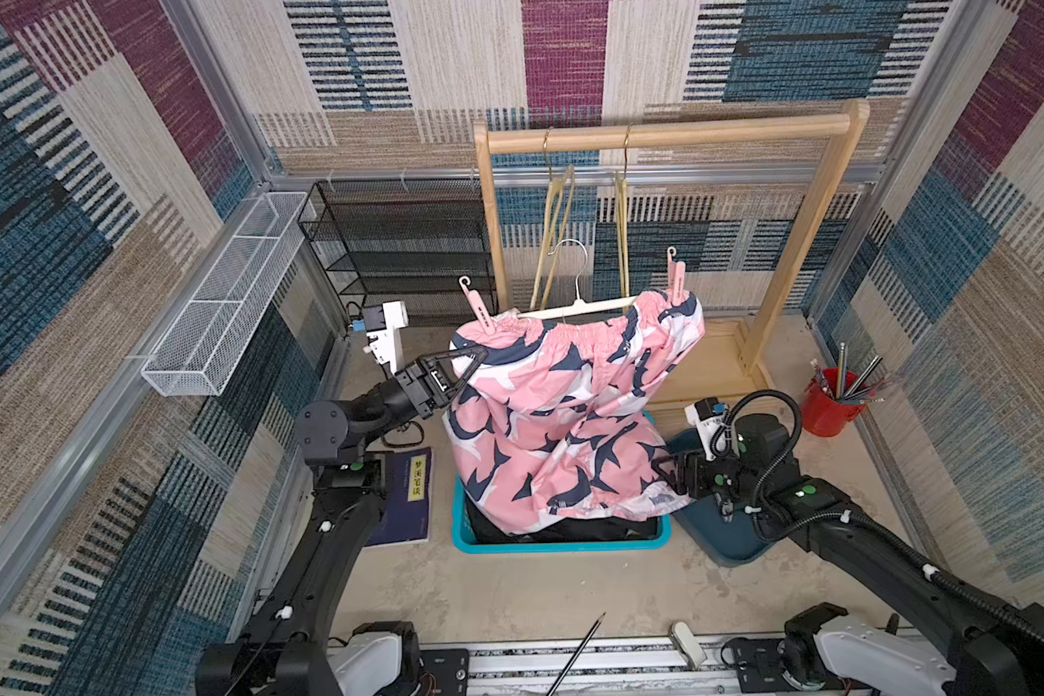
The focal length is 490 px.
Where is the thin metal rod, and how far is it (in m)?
(571, 664), 0.761 m
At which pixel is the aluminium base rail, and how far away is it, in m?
(635, 687), 0.742 m
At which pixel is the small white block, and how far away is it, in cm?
(682, 635), 75.3 cm
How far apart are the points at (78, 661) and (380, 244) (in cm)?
82.4
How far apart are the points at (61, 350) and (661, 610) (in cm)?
88.0
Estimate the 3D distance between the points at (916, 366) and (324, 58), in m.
1.168
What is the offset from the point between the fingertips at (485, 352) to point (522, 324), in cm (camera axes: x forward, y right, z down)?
-0.6, 4.8, -3.5
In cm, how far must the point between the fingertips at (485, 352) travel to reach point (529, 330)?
6.2
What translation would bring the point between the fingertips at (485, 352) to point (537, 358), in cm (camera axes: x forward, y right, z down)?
0.6, 6.5, 0.8
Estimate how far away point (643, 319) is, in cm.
65.2
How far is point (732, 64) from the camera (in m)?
0.823
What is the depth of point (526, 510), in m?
0.759
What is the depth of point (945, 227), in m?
0.836
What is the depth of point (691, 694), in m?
0.740
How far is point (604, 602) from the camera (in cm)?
82.0
